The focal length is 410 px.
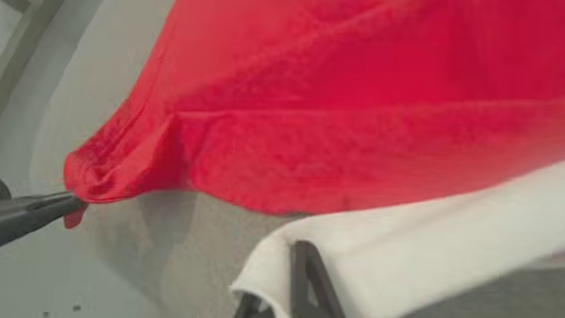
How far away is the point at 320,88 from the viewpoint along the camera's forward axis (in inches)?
7.82

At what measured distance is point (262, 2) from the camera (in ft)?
0.853

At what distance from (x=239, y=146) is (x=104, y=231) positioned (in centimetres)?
15.8

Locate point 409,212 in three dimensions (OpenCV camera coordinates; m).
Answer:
(0.041, 0.017, 0.132)

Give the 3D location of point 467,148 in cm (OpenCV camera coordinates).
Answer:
(6.4, -0.3, 14.1)

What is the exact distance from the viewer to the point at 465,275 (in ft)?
0.373

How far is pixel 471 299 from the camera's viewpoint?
139 millimetres

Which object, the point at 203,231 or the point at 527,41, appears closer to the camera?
the point at 527,41

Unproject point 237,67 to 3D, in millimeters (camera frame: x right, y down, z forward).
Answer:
(-26, -52, 239)

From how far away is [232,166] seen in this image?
22.1 centimetres

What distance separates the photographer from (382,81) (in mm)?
179

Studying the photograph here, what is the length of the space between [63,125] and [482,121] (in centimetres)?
42.7

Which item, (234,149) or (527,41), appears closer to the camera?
(527,41)

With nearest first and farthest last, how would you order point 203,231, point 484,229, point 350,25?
point 484,229 < point 350,25 < point 203,231

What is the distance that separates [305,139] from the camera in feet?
0.628

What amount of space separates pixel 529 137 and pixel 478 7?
5.9 cm

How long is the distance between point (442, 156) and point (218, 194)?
12.4 centimetres

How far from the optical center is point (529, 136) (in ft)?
0.429

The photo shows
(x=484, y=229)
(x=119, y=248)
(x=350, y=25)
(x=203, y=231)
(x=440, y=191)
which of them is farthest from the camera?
(x=119, y=248)

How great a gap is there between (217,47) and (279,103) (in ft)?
0.277

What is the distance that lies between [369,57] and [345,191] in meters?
0.062

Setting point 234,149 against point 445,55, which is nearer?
point 445,55

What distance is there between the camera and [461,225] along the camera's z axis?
11.9 centimetres
